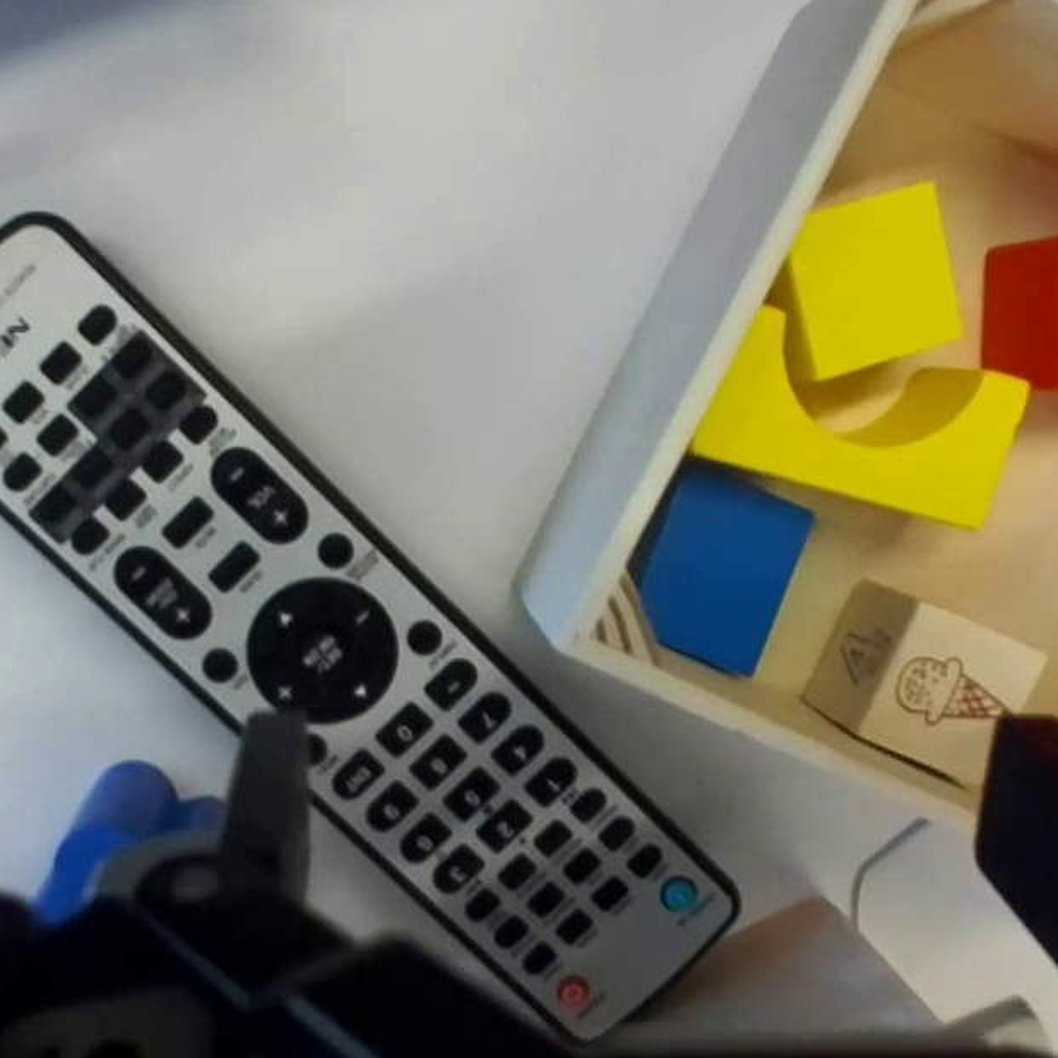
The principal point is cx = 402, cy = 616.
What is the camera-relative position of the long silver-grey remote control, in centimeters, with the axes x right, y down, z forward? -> (-1.8, 0.4, 24.3)
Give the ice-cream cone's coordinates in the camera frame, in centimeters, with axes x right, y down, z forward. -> (10.2, 1.3, 24.9)
